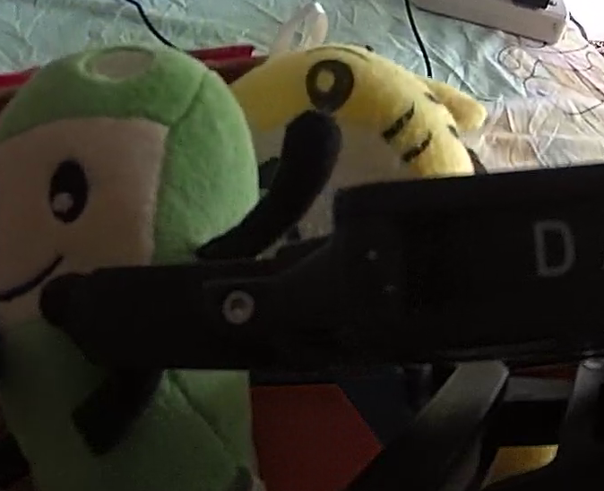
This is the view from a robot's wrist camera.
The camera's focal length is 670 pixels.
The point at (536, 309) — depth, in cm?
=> 7.1 cm
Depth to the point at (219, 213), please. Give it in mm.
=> 130 mm
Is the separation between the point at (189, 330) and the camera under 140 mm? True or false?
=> true
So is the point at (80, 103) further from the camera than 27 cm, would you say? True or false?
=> false
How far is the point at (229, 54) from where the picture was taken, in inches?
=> 9.5 in
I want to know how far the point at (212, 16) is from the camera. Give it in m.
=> 0.504 m
